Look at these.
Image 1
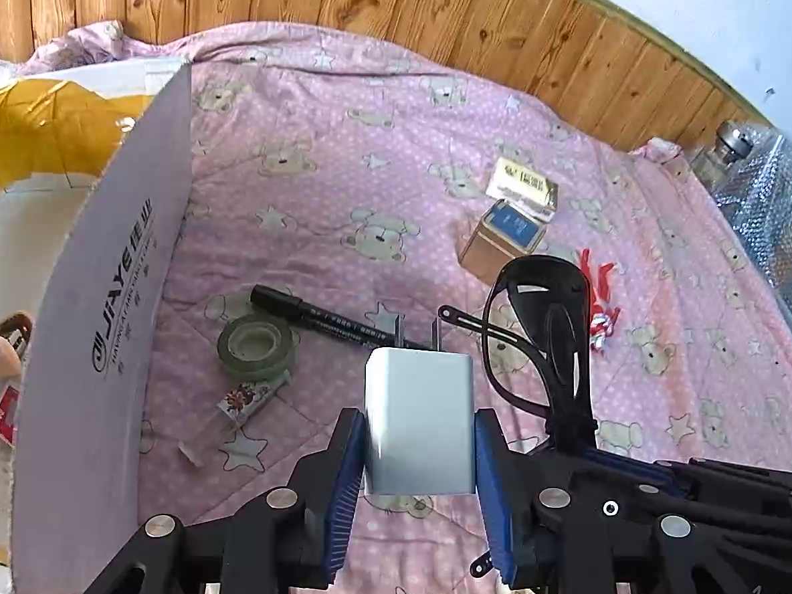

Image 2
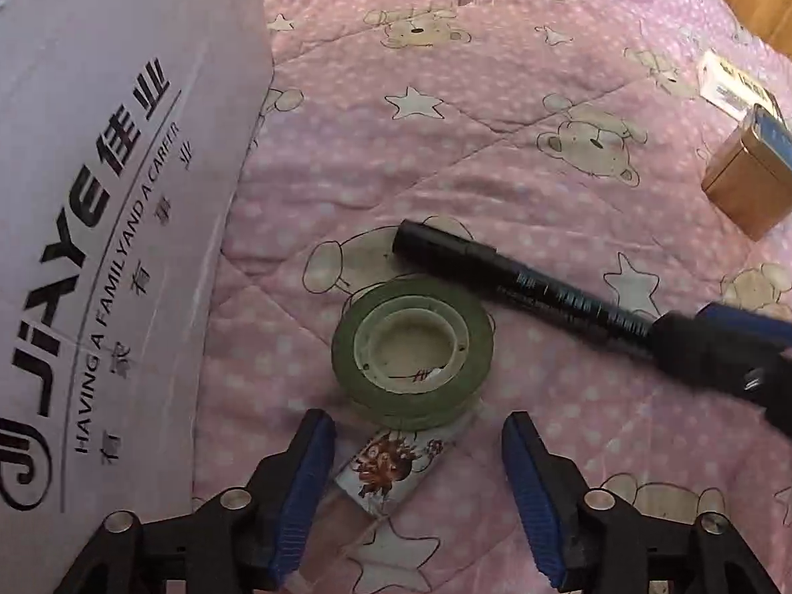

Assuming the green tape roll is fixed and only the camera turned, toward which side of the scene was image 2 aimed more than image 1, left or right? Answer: left
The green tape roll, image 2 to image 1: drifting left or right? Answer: left
